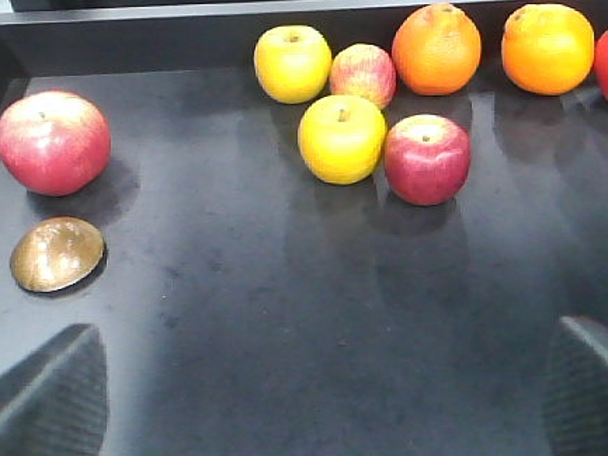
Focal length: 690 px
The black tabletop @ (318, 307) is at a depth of 21.8 inches.
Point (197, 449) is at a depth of 18.8 inches.
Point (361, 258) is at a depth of 23.0 inches.
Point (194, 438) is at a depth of 19.0 inches.
